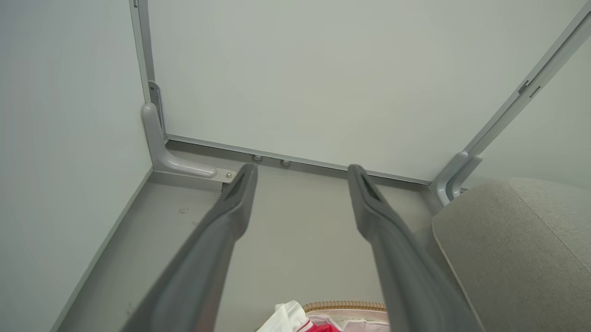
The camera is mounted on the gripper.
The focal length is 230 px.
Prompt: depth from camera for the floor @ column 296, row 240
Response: Approximately 60.7 cm.

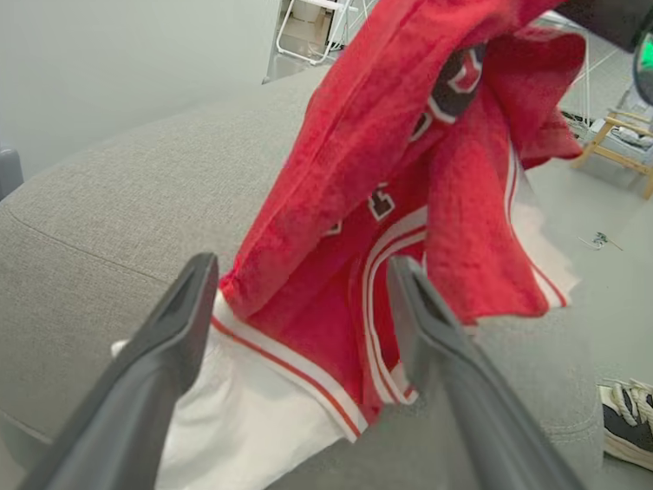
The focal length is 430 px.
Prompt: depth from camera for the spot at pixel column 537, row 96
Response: Approximately 19.4 cm.

